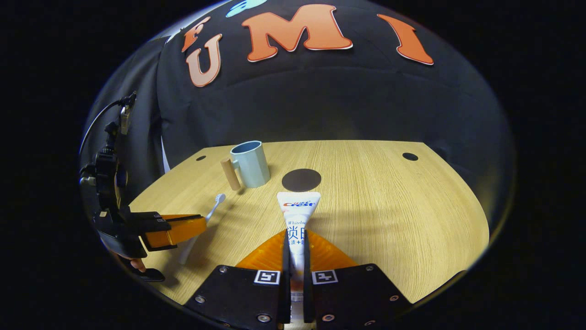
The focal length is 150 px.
[request] Tell which is farther away: pixel [253, 246] or pixel [350, 123].
[reply] pixel [350, 123]
[request] how far away is pixel [399, 104] from the camera in this shot
[reply] about 13.5 in
[request] what is distance of pixel [199, 145] to the camera
[reply] about 28.9 in
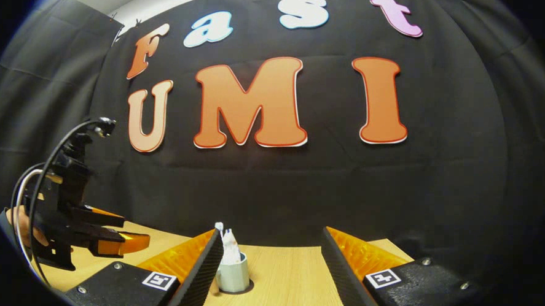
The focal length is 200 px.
[request] Tell which is farther away: pixel [182, 268] or pixel [151, 116].
[reply] pixel [151, 116]
[request] how far away is pixel [136, 216] from the camera in this shot
[reply] about 27.4 in
[request] what is distance of pixel [183, 198] to the camera
[reply] about 25.0 in
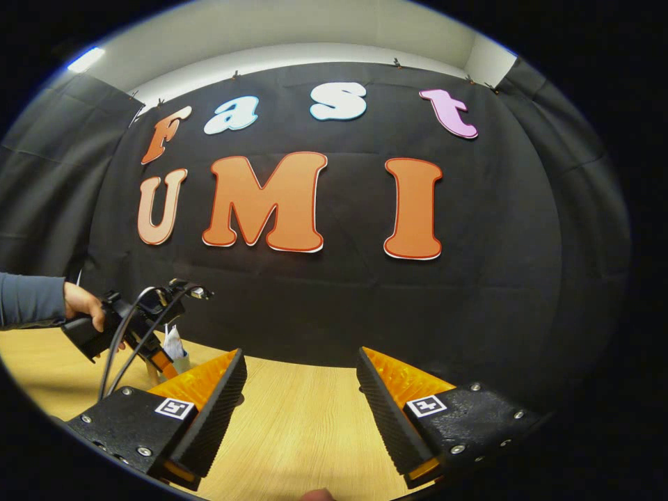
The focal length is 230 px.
[request] Tell which is farther away: pixel [219, 390] or pixel [356, 394].
[reply] pixel [356, 394]
[request] how far away is pixel [440, 387] from the camera in this shot
[reply] about 3.3 in
[request] what is distance of pixel [343, 204] to the camera
[reply] about 21.5 in
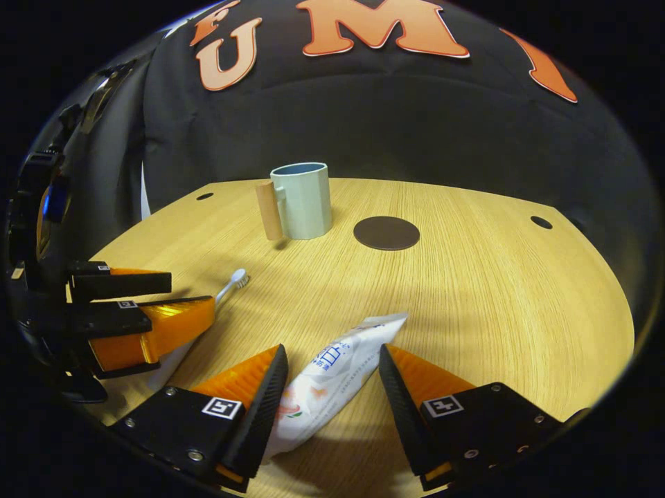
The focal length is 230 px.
[request] Tell which is farther away: pixel [431, 214] or pixel [255, 163].
[reply] pixel [255, 163]
[request] how far away is pixel [469, 259] from the camera in this shot
[reply] about 9.2 in
[request] what is distance of pixel [240, 123] to the camera
[reply] about 20.0 in
